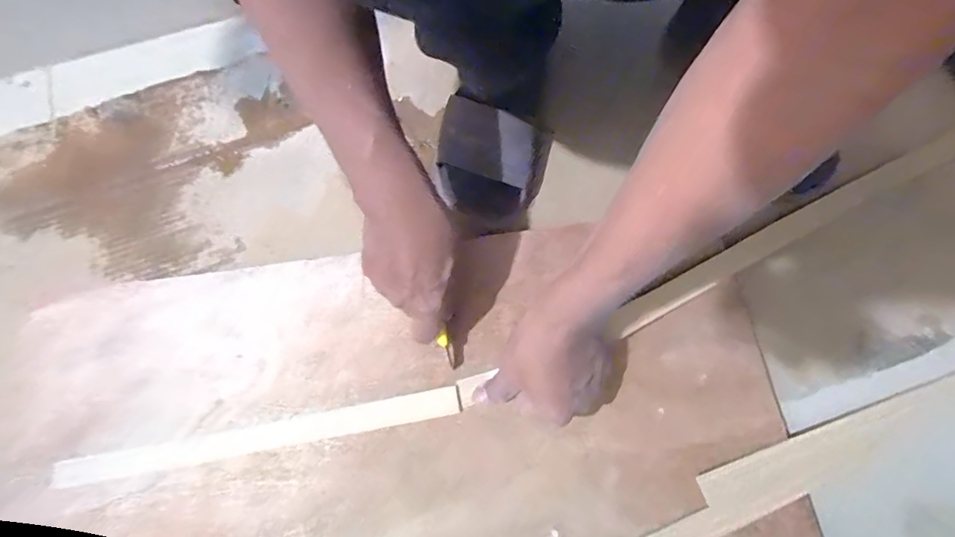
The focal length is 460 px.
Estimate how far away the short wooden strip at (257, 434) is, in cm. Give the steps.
Endpoints: (51, 478), (458, 398)
Physical span ≈ 36.3 cm
Span in pixels = √((458 − 51)² + (478 − 398)²) = 415 px
Distance from the camera = focal length × physical span ÷ span in pixels = 460 × 36.3 ÷ 415 = 40.2 cm
